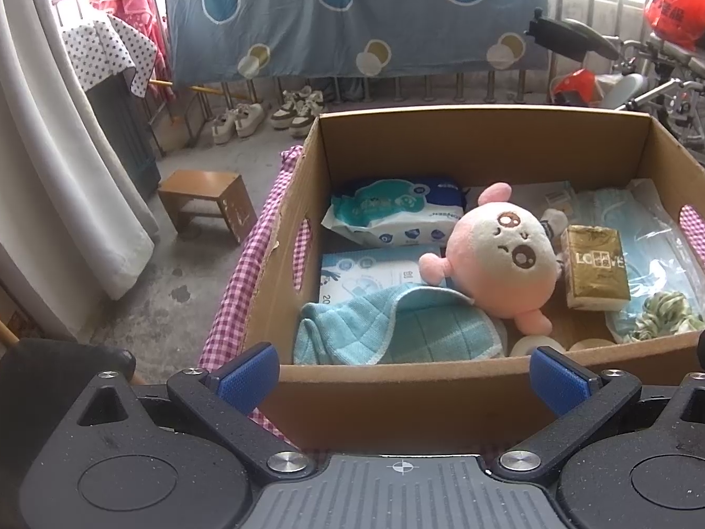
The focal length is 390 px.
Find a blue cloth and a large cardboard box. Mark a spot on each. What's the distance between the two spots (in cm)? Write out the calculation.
Blue cloth: at (404, 323), depth: about 27.6 cm
Large cardboard box: at (436, 406), depth: about 18.5 cm
Gap in the image plane: about 3.1 cm
Depth gap = 27.6 - 18.5 = 9.1 cm
Straight-line distance = sqrt(gap in the image plane^2 + depth gap^2) = sqrt(3.1^2 + 9.1^2) = 9.6 cm
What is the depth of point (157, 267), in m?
1.044
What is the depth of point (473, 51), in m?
1.482
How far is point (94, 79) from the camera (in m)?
0.855
